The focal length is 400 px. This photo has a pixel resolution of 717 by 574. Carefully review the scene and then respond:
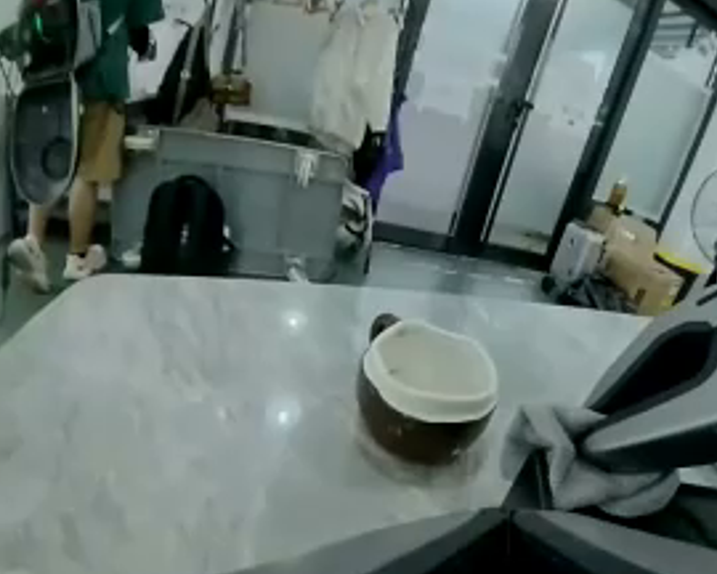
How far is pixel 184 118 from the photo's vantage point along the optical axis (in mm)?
2027

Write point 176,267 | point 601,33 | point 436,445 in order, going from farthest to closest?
point 601,33, point 176,267, point 436,445

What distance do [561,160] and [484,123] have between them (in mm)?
674

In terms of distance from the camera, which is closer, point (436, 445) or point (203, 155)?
point (436, 445)

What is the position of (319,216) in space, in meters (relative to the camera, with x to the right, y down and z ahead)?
(-0.195, -0.345, 2.053)

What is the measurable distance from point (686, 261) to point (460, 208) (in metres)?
1.889

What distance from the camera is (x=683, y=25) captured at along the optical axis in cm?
214.7

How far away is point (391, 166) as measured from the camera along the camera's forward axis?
2.335 metres

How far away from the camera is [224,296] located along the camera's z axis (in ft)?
1.442

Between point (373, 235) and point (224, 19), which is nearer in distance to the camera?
point (224, 19)

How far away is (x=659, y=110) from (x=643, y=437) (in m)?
3.532

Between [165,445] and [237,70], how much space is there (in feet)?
8.014

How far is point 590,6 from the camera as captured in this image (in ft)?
7.115

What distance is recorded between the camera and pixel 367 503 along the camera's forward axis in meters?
0.234

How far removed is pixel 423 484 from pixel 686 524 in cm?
16.6

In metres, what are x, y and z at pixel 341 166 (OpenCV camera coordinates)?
(-0.097, -0.576, 1.963)

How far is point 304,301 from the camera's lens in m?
0.456

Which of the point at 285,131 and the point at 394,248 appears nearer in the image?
the point at 285,131

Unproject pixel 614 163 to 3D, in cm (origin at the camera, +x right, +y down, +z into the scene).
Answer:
(193.1, -103.2, 264.3)

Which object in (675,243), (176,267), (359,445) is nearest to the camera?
(359,445)

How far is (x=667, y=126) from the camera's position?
8.210 feet

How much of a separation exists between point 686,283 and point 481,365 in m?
3.171

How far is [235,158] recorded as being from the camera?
1.917 m
